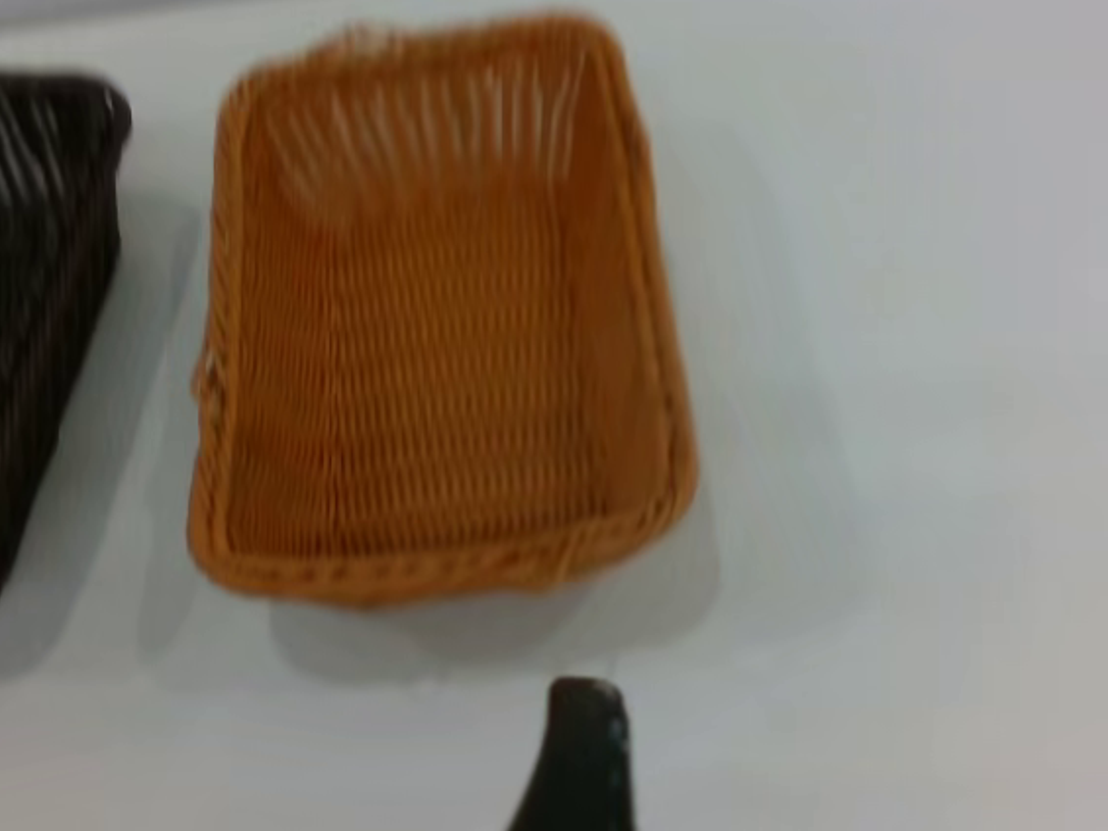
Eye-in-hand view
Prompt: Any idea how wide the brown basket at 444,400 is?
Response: about 192 mm

